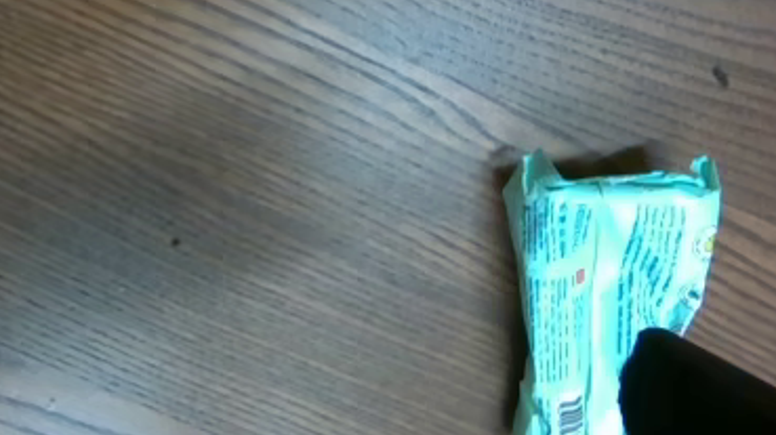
Which way and how far, on each of its three axes, should the hand travel to reach the barcode?
A) right 10.4 cm, then up 13.5 cm, then forward 10.7 cm
B) right 10.4 cm, then down 13.5 cm, then forward 10.7 cm
C) left 10.4 cm, then up 13.5 cm, then forward 10.7 cm
D) left 10.4 cm, then down 13.5 cm, then forward 10.7 cm
-> B
which way to nudge the arm for the teal packet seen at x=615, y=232, left or right
A) right
B) left
-> A
What is the forward (approach-axis) distance from the jaw tips to the teal packet?
A) 12.6 cm
B) 7.5 cm
C) 21.0 cm
-> A
